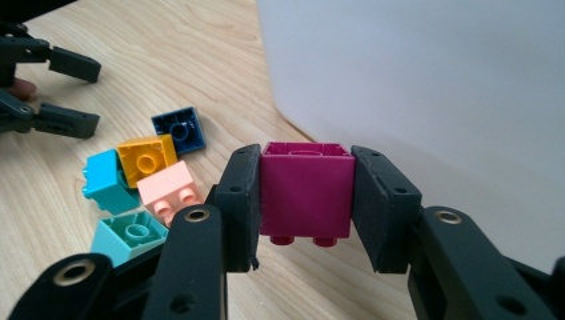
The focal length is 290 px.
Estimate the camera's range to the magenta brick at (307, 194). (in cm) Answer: 10.4 centimetres
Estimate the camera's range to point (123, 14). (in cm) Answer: 38.5 centimetres
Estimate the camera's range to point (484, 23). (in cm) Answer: 8.4 centimetres
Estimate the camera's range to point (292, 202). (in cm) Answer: 10.6 centimetres
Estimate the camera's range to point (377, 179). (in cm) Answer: 8.5 centimetres
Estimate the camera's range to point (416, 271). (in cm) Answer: 7.4 centimetres
